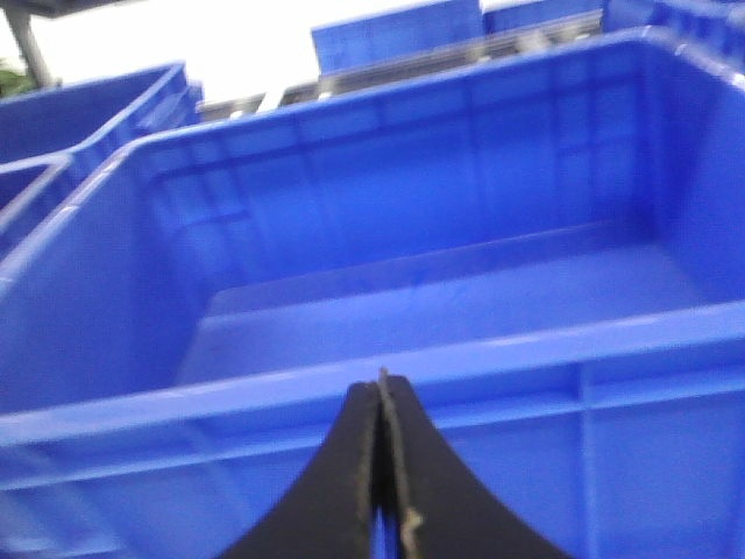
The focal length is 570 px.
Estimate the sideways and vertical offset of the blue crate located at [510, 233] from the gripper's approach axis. right: 12.2 cm and down: 7.7 cm
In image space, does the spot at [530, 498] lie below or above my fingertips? below
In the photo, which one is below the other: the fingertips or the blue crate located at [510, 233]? the fingertips
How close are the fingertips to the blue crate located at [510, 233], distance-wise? 40.6 cm
